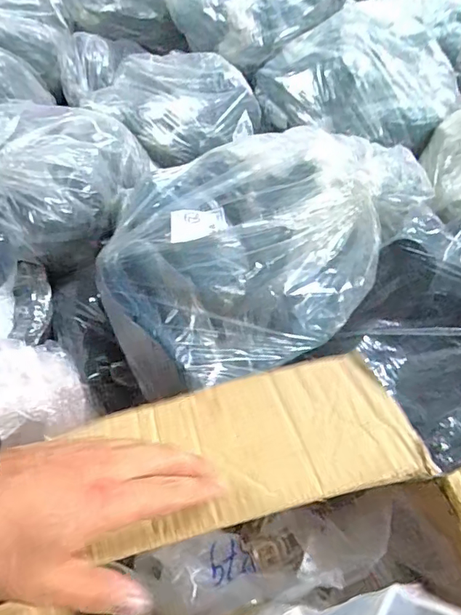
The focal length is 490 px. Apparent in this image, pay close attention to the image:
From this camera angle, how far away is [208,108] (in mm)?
973

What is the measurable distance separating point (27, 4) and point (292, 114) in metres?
0.60

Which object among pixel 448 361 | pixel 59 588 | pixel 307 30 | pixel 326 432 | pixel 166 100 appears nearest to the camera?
pixel 59 588

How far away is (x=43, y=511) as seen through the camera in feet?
0.80

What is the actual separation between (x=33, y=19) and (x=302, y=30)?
23.02 inches

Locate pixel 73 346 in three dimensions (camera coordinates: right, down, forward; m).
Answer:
(-0.224, 0.056, 0.703)

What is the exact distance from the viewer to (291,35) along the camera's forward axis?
43.31 inches

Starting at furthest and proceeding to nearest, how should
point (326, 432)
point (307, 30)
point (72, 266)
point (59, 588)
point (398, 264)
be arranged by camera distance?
point (307, 30) → point (72, 266) → point (398, 264) → point (326, 432) → point (59, 588)

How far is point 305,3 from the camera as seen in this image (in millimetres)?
1123

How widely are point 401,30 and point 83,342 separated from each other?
95.6cm

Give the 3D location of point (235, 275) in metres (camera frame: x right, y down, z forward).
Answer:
(0.007, -0.040, 0.613)

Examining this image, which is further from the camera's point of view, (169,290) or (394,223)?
(394,223)

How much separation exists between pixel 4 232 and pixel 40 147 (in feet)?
0.93

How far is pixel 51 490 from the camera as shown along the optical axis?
0.25m

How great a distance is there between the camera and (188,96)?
3.268ft

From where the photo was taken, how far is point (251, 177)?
26.83 inches

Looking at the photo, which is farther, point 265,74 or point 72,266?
point 265,74

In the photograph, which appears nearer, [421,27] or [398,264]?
[398,264]

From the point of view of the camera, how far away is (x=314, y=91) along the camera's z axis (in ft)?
3.40

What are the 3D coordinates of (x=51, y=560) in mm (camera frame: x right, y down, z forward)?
(-89, 126, 244)

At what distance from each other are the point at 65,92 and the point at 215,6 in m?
0.38

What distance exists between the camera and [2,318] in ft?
2.21

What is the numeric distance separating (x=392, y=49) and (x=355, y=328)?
70.3cm
